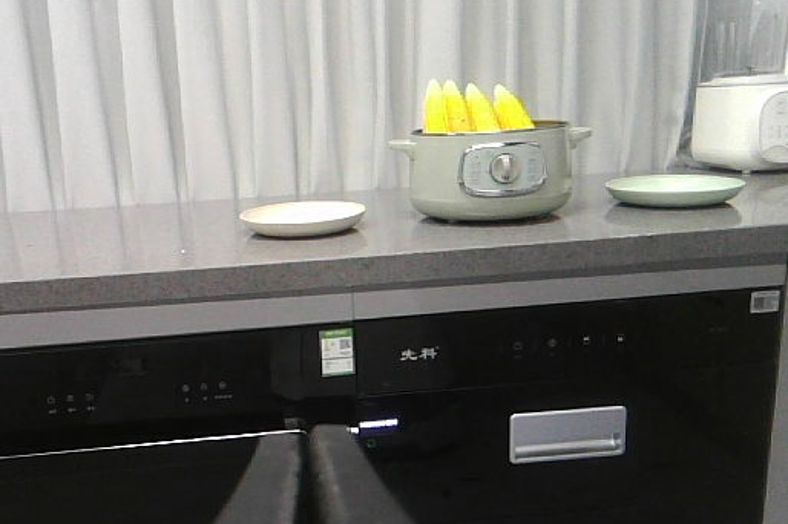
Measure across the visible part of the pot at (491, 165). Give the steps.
Real size ~ 12.0 cm
Edge pixels: (489, 133), (496, 218)
Size in the image = sqrt((496 - 489)**2 + (218 - 133)**2) = 85 px
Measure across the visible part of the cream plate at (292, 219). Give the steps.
Real size ~ 18.9 cm
Edge pixels: (239, 219), (359, 219)
Size in the image = 359 - 239 = 120 px
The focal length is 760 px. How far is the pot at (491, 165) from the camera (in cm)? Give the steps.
Distance = focal length * real size / size in the image = 760 * 12.0 / 85 = 107.3 cm
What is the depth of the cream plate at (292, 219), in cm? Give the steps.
Distance = focal length * real size / size in the image = 760 * 18.9 / 120 = 119.7 cm
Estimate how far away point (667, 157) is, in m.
1.616
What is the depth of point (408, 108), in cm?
156.7
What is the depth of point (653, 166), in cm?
162.5
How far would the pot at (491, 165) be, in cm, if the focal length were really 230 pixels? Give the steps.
Distance = focal length * real size / size in the image = 230 * 12.0 / 85 = 32.5 cm
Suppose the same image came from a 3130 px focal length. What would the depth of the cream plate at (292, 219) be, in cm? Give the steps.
Distance = focal length * real size / size in the image = 3130 * 18.9 / 120 = 493.0 cm
